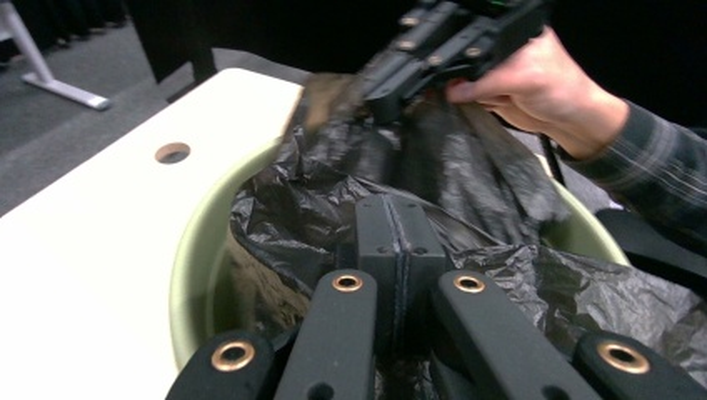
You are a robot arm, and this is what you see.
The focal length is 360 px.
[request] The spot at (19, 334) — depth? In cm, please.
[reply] 32.3 centimeters
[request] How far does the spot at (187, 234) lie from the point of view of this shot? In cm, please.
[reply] 18.3 centimeters
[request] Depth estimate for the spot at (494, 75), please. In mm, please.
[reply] 242 millimeters
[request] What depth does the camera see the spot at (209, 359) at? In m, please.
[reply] 0.061 meters
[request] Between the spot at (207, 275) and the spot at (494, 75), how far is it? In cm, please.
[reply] 21.7 centimeters
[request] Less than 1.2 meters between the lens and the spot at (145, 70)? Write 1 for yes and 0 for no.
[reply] 0
